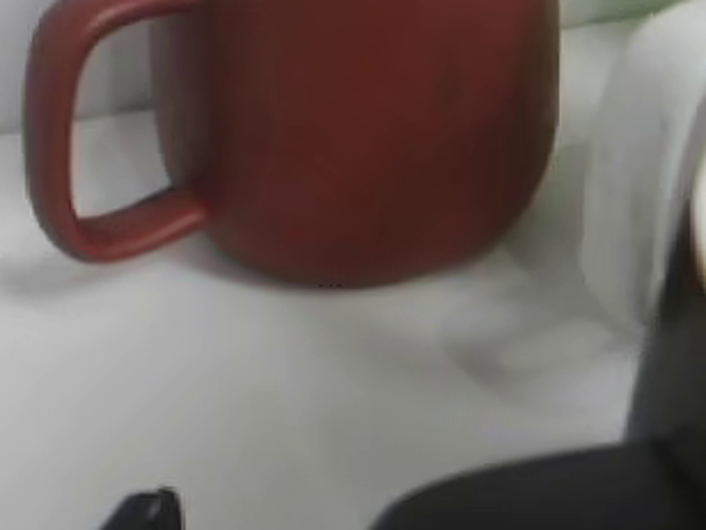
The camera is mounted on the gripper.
Q: Which of these two is further from the camera: the point at [97, 115], the point at [455, 262]?
A: The point at [97, 115] is the more distant one.
Q: Checking: how far is the point at [416, 161] from my camera right now?
A: Maybe 22.0 centimeters.
Q: How far away does the point at [544, 26] sit from the point where this was shot?
A: Roughly 23.0 centimeters.
Q: From this vantage point, how far off is the point at [147, 290]?
A: Looks like 24.2 centimeters.
Q: Give me the range from the camera to the point at [214, 439].
A: Maybe 20.2 centimeters.
Q: Quick one: depth of the point at [182, 237]?
A: Approximately 23.6 centimeters.
